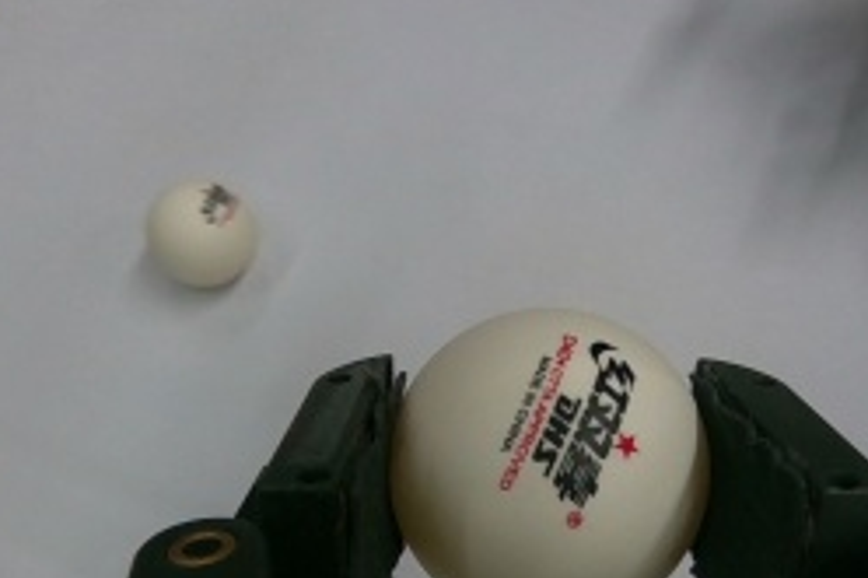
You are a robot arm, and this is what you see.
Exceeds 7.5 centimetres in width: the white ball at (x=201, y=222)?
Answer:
nope
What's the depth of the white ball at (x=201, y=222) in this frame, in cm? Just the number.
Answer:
26.9
